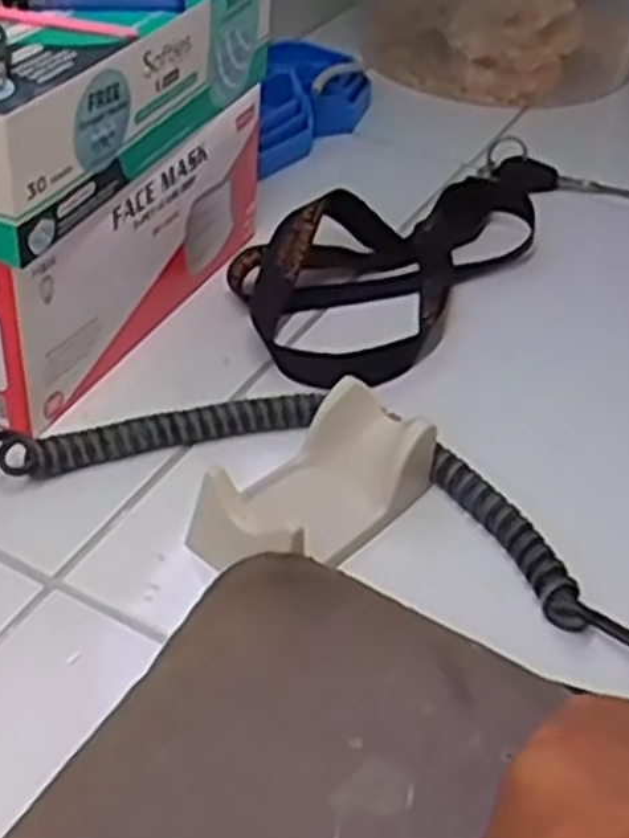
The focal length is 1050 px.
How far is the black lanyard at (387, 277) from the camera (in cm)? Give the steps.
Opposite edges: (263, 343), (553, 169)
Actual span ≈ 17.4 cm
Apparent span = √((553 − 263)² + (343 − 169)²) = 338 px
Depth = focal length × actual span / apparent span = 1050 × 17.4 / 338 = 54.1 cm
